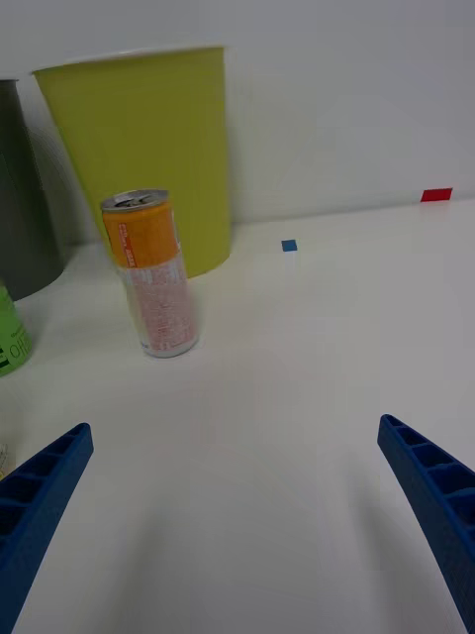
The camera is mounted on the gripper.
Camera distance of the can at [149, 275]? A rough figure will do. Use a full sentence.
In camera coordinates, the can at [149, 275] has a depth of 29 centimetres.

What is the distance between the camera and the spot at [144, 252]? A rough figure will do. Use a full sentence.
The distance between the lens and the spot at [144, 252] is 28 centimetres.

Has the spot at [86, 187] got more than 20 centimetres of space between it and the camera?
Yes.

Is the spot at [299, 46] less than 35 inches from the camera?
Yes.

